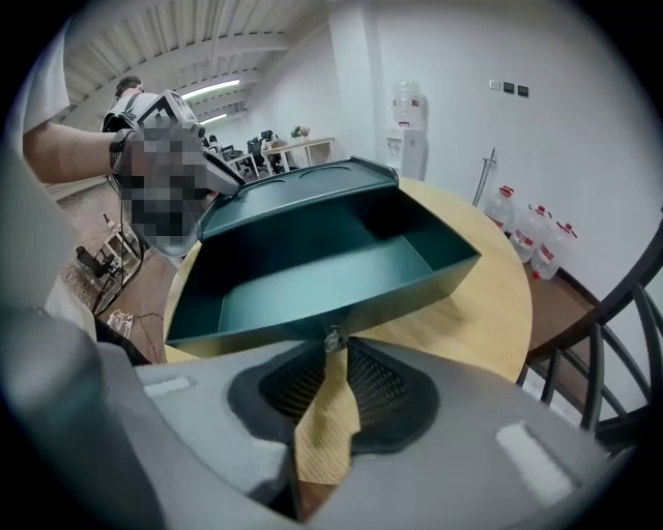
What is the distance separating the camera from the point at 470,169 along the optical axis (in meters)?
1.038

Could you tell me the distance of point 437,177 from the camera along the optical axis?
134.4 centimetres

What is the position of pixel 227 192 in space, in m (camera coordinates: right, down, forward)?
(-0.164, -0.106, 0.196)

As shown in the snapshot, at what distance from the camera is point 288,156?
3338mm

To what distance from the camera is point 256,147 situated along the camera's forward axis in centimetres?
359.4

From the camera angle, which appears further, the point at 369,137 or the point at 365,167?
the point at 369,137

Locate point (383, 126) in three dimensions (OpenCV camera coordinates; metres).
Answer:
(0.517, -1.470, 1.342)

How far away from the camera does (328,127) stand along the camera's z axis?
6.535ft

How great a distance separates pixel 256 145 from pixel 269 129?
0.628 m

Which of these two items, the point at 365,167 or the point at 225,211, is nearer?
the point at 225,211

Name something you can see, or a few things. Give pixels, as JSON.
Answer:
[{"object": "drawer", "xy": [311, 269]}]

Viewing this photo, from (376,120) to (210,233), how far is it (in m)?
1.932

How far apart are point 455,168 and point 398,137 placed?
624 millimetres

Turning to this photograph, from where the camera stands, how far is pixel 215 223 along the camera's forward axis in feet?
0.516

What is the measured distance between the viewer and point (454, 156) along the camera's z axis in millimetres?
1094

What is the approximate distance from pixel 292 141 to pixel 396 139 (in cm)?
170.4

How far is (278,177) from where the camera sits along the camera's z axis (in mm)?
235

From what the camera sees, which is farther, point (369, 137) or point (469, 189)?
point (369, 137)
